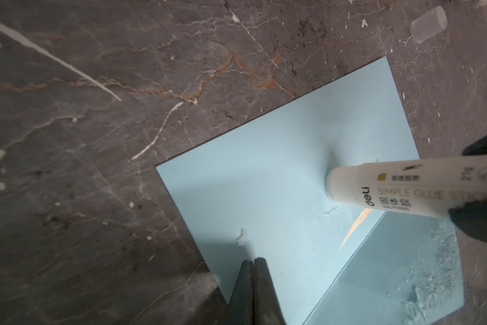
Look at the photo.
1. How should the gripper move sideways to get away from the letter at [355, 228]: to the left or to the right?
left
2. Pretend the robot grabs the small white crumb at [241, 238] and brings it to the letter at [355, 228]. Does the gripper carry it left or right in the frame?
right
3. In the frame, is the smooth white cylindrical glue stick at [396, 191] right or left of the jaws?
right
